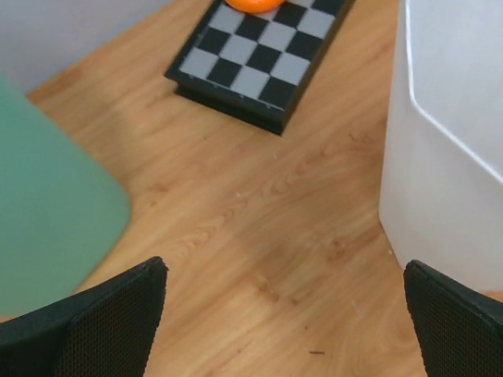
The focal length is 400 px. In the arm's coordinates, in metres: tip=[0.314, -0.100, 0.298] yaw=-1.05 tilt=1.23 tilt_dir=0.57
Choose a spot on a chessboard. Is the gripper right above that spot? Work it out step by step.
Chessboard: at (244, 65)
Where the gripper would land: (318, 328)
Error right in the picture ≈ -0.085 m
Error up in the picture ≈ 0.299 m
Picture right, in the arm's axes = (cos(yaw), sin(yaw)) = (cos(-1.05), sin(-1.05)) = (0.498, -0.867)
Picture up, in the arm's axes = (-sin(yaw), cos(yaw)) = (0.867, 0.498)
Move = error right * picture right + error up * picture up = -0.085 * (0.498, -0.867) + 0.299 * (0.867, 0.498) = (0.217, 0.223) m
Goal = tip + move = (0.314, -0.100) + (0.217, 0.223) = (0.531, 0.123) m
Distance to move = sqrt(0.217^2 + 0.223^2) = 0.311 m
Lined up (within 0.02 m)? 0.311 >= 0.02, so no
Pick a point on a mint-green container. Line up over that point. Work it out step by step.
Mint-green container: at (7, 208)
Where the gripper would land: (318, 328)
Error right in the picture ≈ -0.217 m
Error up in the picture ≈ 0.066 m
Picture right, in the arm's axes = (cos(yaw), sin(yaw)) = (cos(-1.05), sin(-1.05)) = (0.498, -0.867)
Picture up, in the arm's axes = (-sin(yaw), cos(yaw)) = (0.867, 0.498)
Move = error right * picture right + error up * picture up = -0.217 * (0.498, -0.867) + 0.066 * (0.867, 0.498) = (-0.051, 0.221) m
Goal = tip + move = (0.314, -0.100) + (-0.051, 0.221) = (0.263, 0.121) m
Distance to move = sqrt((-0.051)^2 + 0.221^2) = 0.227 m
Already lined up (within 0.02 m)? 0.227 >= 0.02, so no
